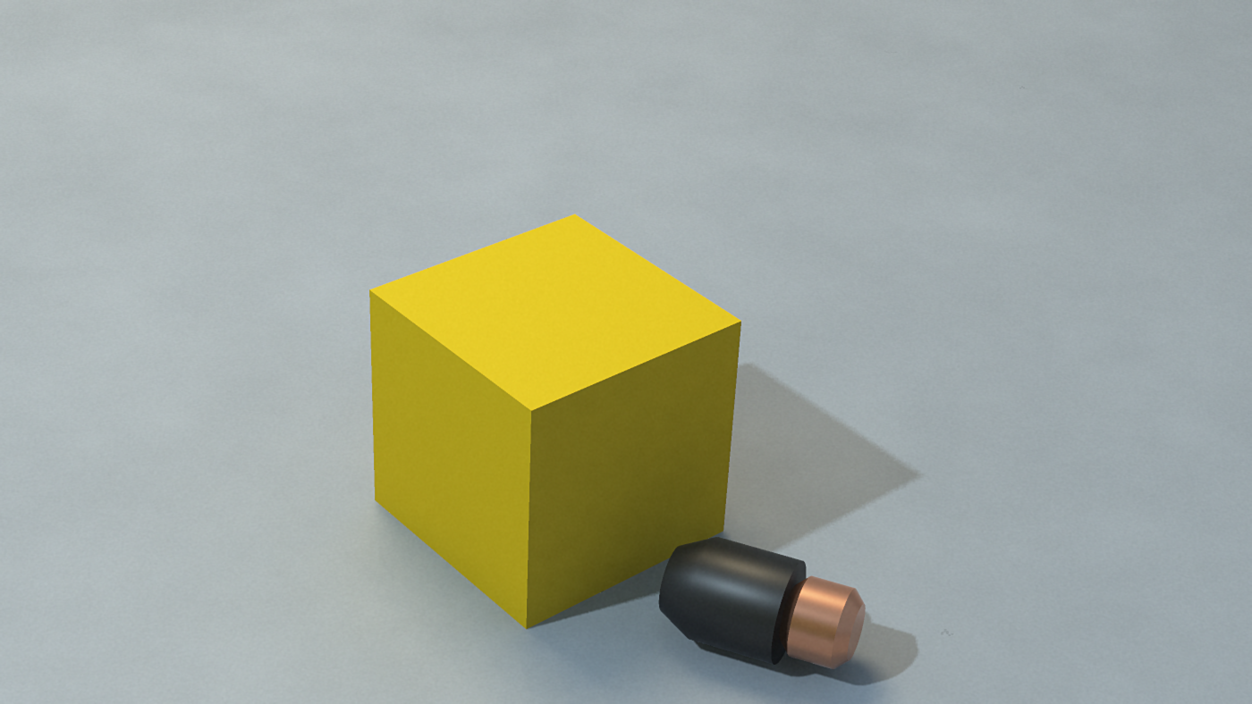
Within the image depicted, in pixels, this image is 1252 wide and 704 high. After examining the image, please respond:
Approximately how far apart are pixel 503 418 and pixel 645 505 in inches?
1.71

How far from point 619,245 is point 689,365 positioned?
0.133ft

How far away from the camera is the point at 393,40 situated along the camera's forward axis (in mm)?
667

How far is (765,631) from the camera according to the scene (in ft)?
1.38

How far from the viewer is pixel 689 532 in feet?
1.51

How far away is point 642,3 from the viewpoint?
2.292 ft

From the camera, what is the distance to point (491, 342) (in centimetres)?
42.7

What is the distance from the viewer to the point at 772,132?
62.6 cm

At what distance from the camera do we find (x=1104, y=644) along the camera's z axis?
1.447 ft

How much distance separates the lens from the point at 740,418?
1.651 feet

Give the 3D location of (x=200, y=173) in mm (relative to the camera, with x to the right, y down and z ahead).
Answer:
(-116, -49, 591)

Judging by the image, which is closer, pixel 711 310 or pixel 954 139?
pixel 711 310

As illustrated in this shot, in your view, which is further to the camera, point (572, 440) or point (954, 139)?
point (954, 139)

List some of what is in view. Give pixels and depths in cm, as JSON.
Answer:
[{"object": "plug", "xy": [759, 604], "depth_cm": 41.9}]

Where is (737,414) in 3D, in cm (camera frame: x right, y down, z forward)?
(2.6, 1.5, 50.4)

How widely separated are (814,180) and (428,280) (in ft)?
0.61

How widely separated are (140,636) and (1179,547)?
0.22 m

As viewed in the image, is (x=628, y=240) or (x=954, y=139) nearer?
(x=628, y=240)
